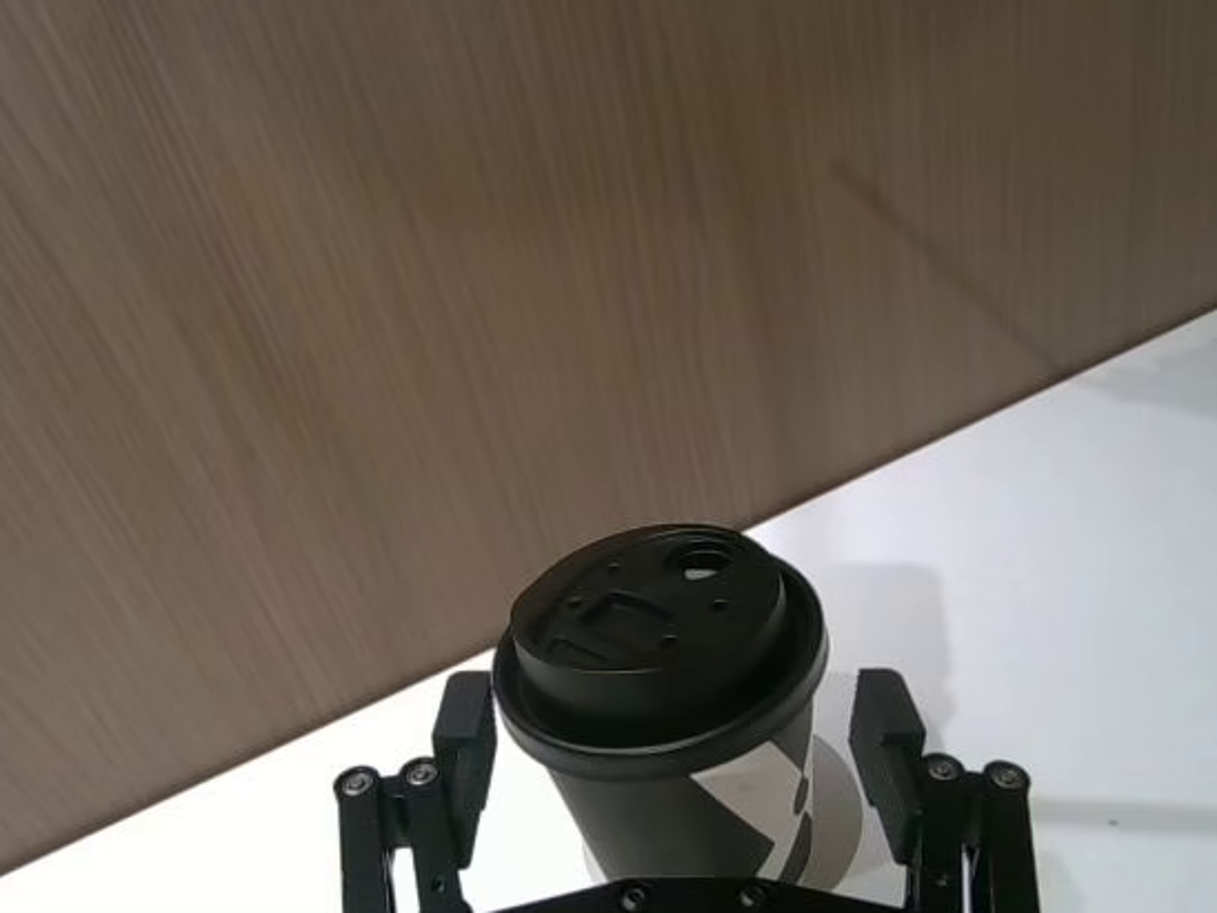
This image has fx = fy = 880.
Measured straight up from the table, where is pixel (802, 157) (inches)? 5.6 in
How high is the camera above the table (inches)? 8.5 in
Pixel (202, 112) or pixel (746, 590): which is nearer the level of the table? Pixel (746, 590)
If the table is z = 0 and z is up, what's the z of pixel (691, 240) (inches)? 4.6 in
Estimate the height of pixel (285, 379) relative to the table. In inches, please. 4.2 in
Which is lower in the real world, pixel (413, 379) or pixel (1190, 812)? Pixel (1190, 812)
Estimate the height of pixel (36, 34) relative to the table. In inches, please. 8.8 in
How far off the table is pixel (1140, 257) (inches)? 1.8 in
